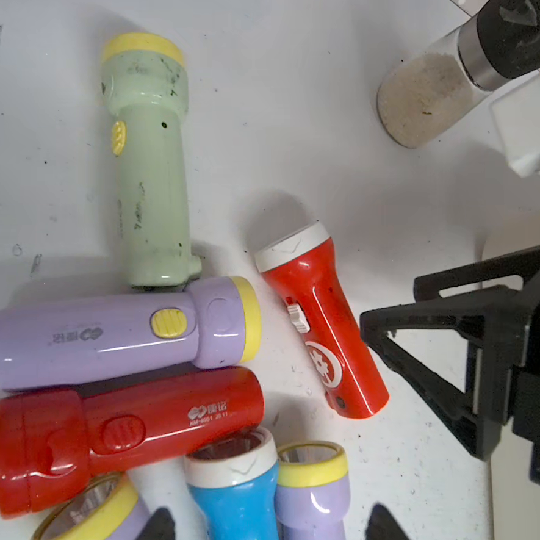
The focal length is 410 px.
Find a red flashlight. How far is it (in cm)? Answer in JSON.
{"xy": [297, 263], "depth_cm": 23.4}
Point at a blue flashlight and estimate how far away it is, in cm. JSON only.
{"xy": [232, 471], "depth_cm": 19.1}
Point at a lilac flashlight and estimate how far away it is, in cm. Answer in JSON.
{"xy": [313, 497], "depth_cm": 21.5}
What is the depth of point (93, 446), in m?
0.172
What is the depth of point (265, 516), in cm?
20.4
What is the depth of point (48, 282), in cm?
20.8
